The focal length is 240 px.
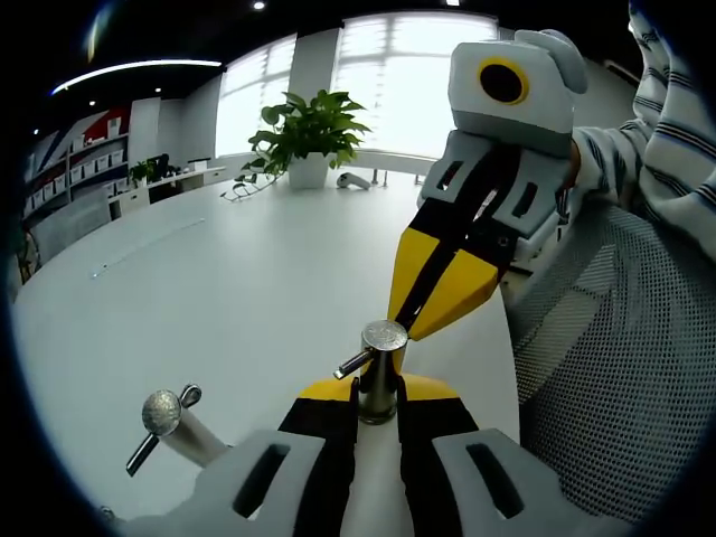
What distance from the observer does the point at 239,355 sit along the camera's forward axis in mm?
149

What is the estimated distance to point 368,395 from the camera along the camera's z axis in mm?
106

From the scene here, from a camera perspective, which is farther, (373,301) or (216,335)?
(373,301)

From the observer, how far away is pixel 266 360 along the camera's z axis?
0.489 feet

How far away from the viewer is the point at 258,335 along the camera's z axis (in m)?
0.170

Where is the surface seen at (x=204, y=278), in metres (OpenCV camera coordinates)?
(-0.199, 0.005, 0.230)

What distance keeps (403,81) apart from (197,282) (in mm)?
2539

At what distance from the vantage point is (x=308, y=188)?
29.72 inches

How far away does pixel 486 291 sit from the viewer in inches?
3.76

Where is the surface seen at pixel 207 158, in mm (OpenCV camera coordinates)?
(-2562, -1787, 2696)

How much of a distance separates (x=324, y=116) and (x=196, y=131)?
4.299m

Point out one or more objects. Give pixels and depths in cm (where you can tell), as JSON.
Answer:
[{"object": "cotter pin", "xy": [350, 363]}, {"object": "upright metal pin", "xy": [382, 356], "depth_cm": 8.9}]

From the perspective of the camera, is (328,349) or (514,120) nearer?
(514,120)

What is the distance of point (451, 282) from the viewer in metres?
0.099

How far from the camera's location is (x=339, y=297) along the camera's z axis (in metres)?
0.228

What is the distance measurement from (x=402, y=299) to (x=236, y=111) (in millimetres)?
4097

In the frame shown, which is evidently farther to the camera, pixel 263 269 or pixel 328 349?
pixel 263 269

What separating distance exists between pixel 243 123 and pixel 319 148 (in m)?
3.223
